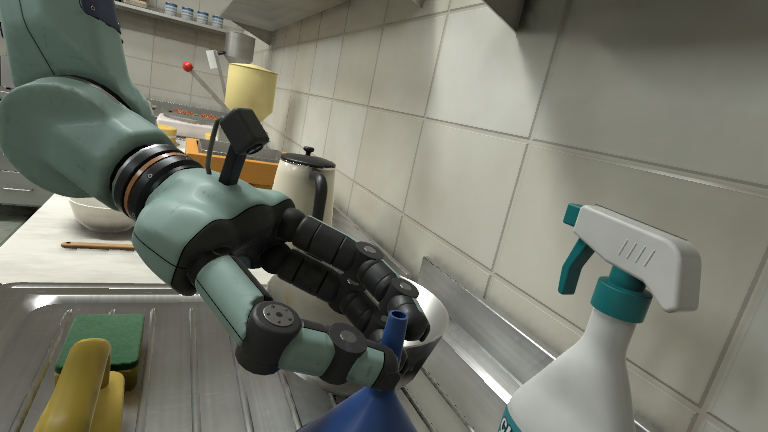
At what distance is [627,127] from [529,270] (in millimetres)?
214

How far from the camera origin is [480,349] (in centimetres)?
62.1

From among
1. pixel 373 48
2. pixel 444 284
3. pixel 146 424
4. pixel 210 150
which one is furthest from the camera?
pixel 373 48

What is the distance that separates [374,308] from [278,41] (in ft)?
7.314

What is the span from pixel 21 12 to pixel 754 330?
0.607m

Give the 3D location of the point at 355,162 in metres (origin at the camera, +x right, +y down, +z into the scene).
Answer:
(-0.077, -0.145, 1.161)

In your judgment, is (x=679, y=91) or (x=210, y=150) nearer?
(x=210, y=150)

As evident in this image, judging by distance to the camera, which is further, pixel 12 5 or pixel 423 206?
pixel 423 206

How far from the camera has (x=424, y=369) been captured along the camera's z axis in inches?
21.58

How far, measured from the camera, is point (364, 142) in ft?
3.662

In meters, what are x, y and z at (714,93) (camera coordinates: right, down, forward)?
(0.305, -0.113, 0.396)

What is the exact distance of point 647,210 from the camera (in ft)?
1.451

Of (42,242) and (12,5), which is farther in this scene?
(42,242)

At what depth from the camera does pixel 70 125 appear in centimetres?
29.5

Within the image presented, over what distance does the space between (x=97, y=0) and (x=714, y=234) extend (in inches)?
21.52

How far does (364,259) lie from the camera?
0.308m

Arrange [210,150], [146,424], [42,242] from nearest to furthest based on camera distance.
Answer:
1. [210,150]
2. [146,424]
3. [42,242]

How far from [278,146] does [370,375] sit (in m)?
1.907

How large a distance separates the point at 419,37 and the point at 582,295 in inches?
24.94

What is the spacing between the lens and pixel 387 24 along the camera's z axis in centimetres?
105.1

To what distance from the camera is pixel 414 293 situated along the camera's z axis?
292 mm

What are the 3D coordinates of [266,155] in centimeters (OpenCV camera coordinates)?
(-38.2, -19.6, 139.5)

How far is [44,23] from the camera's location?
0.298 metres
